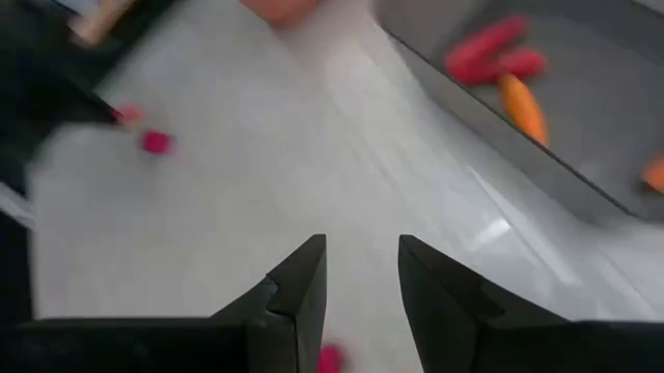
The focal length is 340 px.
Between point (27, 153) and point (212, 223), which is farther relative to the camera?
point (27, 153)

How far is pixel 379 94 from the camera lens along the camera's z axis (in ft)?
0.94

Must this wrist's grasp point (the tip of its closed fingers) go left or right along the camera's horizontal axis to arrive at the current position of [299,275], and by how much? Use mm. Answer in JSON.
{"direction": "left", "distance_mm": 18}

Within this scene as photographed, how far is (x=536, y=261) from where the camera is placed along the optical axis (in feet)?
0.68

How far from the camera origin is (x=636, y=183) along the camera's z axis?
0.636 feet

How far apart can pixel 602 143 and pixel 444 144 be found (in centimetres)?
9.4

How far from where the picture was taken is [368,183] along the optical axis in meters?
0.27

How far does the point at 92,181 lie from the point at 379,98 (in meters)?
0.40

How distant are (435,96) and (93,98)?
342 millimetres

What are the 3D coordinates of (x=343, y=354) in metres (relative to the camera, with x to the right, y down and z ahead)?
(0.008, 0.121, 0.245)

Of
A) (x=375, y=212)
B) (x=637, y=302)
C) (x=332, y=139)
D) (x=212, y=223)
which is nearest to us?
(x=637, y=302)

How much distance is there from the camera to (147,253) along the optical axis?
36.4 centimetres

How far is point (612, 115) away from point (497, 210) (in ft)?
0.29

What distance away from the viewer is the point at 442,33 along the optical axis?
27.1 cm

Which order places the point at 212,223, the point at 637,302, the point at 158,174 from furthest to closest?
the point at 158,174 → the point at 212,223 → the point at 637,302

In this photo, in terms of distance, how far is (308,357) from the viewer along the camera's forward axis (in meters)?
0.07

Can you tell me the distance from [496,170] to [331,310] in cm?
15.7

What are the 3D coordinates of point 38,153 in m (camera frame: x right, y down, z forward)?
(-0.466, -0.055, 0.531)

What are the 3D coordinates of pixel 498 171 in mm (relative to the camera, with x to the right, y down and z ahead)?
(113, -12, 230)

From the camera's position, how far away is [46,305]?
1.384 feet

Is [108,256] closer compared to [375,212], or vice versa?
[375,212]

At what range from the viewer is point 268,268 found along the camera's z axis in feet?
0.96

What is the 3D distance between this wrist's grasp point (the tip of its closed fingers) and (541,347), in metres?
0.07

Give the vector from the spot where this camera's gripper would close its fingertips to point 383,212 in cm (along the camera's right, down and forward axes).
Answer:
(2.8, 0.0, 14.9)

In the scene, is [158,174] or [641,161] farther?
[158,174]

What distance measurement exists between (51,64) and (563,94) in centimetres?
39.8

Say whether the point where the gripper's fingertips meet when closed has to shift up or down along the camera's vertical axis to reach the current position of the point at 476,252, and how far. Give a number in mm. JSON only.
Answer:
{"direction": "down", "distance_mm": 24}
